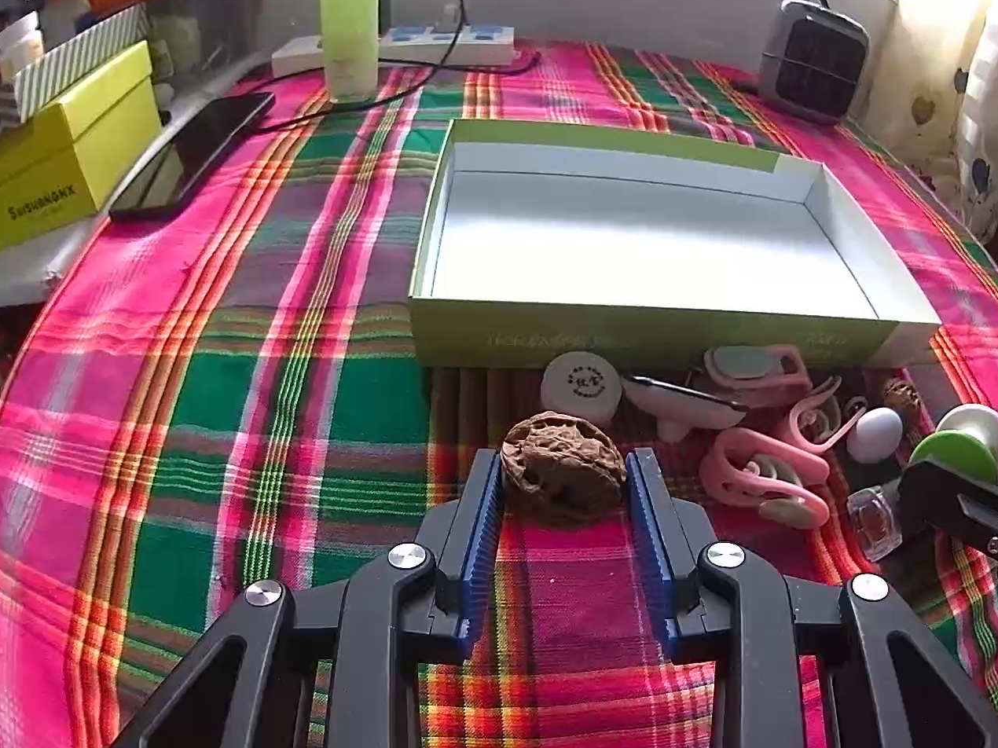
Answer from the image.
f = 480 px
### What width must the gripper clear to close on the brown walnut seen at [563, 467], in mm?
27 millimeters

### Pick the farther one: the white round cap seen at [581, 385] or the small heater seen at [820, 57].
the small heater

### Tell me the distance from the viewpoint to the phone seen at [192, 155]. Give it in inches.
9.8 inches

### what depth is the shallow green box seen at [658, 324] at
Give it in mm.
166 millimeters

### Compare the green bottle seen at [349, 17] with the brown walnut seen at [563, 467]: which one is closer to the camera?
the brown walnut

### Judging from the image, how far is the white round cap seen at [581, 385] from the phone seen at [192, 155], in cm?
31.7 centimeters

